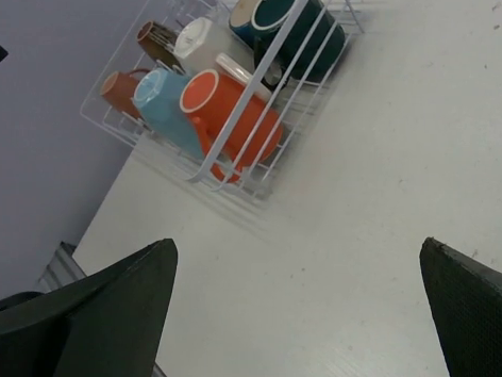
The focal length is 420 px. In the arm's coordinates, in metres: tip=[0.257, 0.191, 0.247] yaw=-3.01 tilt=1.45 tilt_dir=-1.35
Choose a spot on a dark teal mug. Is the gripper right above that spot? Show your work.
Dark teal mug: pixel (273, 7)
Where the gripper would land: (479, 342)
Offset right in the picture ≈ -0.116 m
Offset up in the picture ≈ 0.355 m
Picture right, in the arm's axes = (cos(yaw), sin(yaw)) = (cos(-3.01), sin(-3.01)) = (-0.991, -0.131)
Picture up, in the arm's axes = (-sin(yaw), cos(yaw)) = (0.131, -0.991)
Move = offset right × picture right + offset up × picture up = -0.116 × (-0.991, -0.131) + 0.355 × (0.131, -0.991) = (0.161, -0.337) m
Target = tip + move = (0.257, 0.191) + (0.161, -0.337) = (0.418, -0.146) m
Length of the move = √(0.161² + (-0.337)²) = 0.373 m
Lined up (within 0.02 m)? 0.373 ≥ 0.02, so no
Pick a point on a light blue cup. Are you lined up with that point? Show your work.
Light blue cup: pixel (160, 87)
Where the gripper would land: (479, 342)
Offset right in the picture ≈ -0.270 m
Offset up in the picture ≈ 0.302 m
Picture right, in the arm's axes = (cos(yaw), sin(yaw)) = (cos(-3.01), sin(-3.01)) = (-0.991, -0.131)
Picture up, in the arm's axes = (-sin(yaw), cos(yaw)) = (0.131, -0.991)
Move = offset right × picture right + offset up × picture up = -0.270 × (-0.991, -0.131) + 0.302 × (0.131, -0.991) = (0.307, -0.264) m
Target = tip + move = (0.257, 0.191) + (0.307, -0.264) = (0.564, -0.073) m
Length of the move = √(0.307² + (-0.264)²) = 0.405 m
Lined up (within 0.02 m)? 0.405 ≥ 0.02, so no
